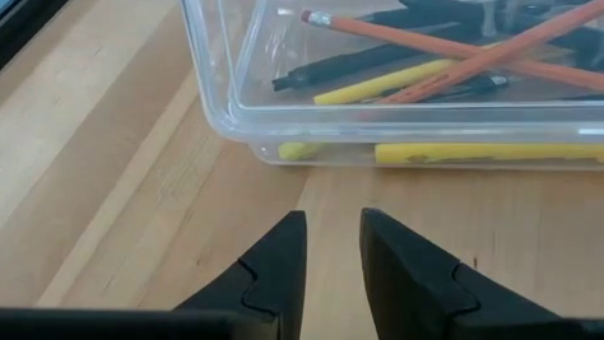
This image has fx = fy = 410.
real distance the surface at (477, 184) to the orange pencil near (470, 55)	6.9 cm
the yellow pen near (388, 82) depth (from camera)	20.2 cm
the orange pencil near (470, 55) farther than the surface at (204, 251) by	2.9 cm
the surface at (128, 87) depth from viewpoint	23.7 cm
